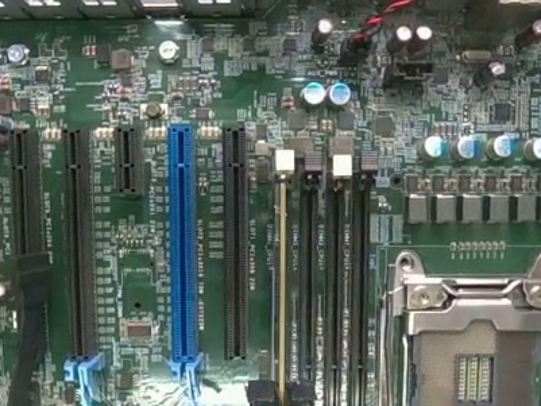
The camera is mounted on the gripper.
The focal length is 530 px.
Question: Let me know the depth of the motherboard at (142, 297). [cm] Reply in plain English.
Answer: In camera coordinates, the motherboard at (142, 297) has a depth of 20.8 cm.

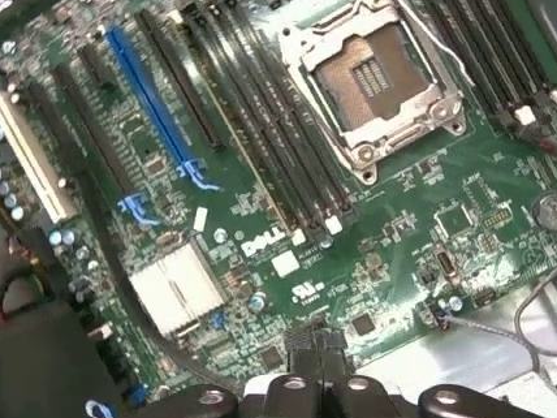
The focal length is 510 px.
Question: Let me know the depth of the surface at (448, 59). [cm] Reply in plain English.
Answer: In camera coordinates, the surface at (448, 59) has a depth of 27.7 cm.

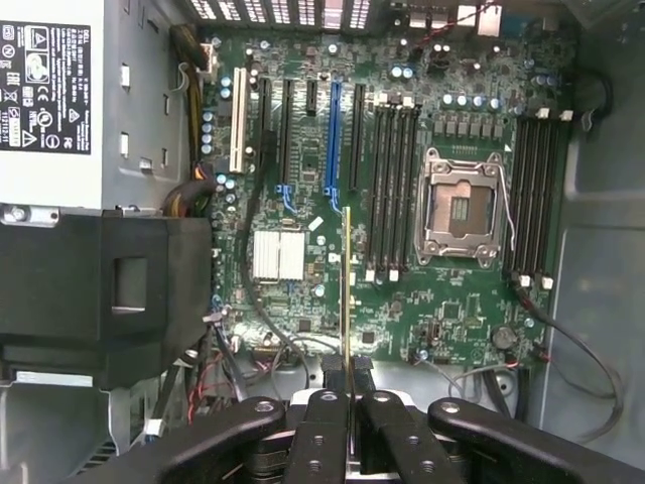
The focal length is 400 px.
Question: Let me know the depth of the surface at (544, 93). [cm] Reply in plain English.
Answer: In camera coordinates, the surface at (544, 93) has a depth of 34.3 cm.

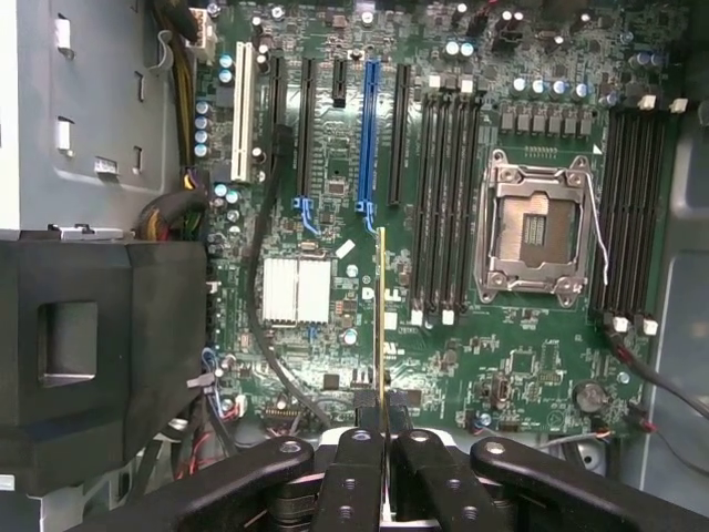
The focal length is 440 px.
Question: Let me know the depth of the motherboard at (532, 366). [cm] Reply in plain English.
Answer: In camera coordinates, the motherboard at (532, 366) has a depth of 30.4 cm.

